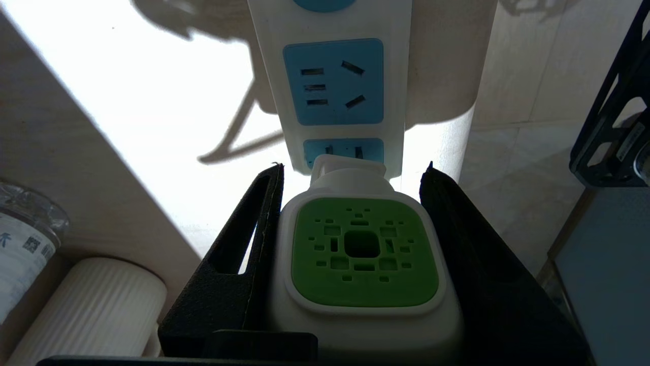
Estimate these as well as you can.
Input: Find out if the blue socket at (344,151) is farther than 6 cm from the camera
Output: yep
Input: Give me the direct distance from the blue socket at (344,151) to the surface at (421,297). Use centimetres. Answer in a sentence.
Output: They're about 8.0 cm apart.
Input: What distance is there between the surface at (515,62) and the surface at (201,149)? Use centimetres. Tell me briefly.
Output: Straight line: 96.2 cm.
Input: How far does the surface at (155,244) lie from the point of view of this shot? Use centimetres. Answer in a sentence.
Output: It's about 27.8 cm away.
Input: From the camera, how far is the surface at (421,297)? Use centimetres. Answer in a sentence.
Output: It's roughly 7.6 cm from the lens.
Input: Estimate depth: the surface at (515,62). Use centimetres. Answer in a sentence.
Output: It's about 88.6 cm away.
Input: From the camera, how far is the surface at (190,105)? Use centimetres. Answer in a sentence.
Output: It's roughly 16.6 cm from the lens.
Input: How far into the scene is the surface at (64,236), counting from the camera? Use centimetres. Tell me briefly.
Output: Roughly 25.6 cm.
